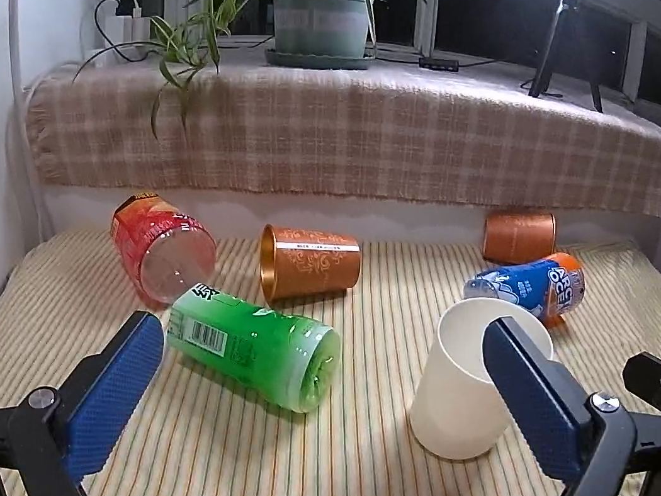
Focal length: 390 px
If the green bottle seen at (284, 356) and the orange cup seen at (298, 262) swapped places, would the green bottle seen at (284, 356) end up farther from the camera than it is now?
Yes.

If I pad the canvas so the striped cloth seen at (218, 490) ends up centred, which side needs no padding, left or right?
Right.

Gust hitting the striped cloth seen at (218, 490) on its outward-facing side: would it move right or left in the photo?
Right.

